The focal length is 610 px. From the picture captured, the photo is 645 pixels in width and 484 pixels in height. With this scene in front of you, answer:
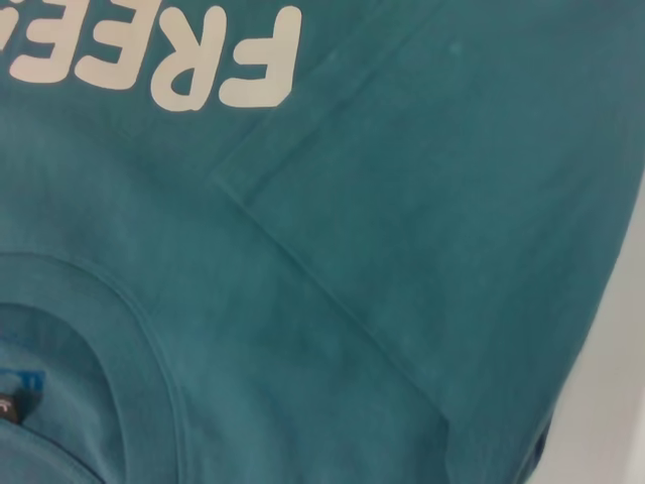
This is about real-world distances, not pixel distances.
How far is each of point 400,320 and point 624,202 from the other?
92mm

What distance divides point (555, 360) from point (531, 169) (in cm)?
7.2

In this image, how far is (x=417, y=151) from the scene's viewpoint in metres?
0.25

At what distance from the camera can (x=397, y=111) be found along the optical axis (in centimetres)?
25.4

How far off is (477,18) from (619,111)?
68 mm

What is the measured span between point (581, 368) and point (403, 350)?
0.203ft

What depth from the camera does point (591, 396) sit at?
0.694 feet

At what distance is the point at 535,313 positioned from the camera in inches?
8.74

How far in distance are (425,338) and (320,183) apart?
0.08 metres

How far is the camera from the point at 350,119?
26.0 cm

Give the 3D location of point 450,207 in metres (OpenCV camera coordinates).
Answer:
(0.048, -0.016, 0.239)

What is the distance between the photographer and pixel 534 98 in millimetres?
242

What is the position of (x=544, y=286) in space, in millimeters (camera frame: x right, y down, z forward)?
(79, 14, 224)

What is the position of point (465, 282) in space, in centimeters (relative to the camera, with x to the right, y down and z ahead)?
(5.2, 1.3, 23.1)

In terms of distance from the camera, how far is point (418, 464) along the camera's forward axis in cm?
22.1

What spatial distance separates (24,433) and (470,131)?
228 millimetres

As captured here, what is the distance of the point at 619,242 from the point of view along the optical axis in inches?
8.72

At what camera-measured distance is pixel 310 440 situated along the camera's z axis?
0.762 ft
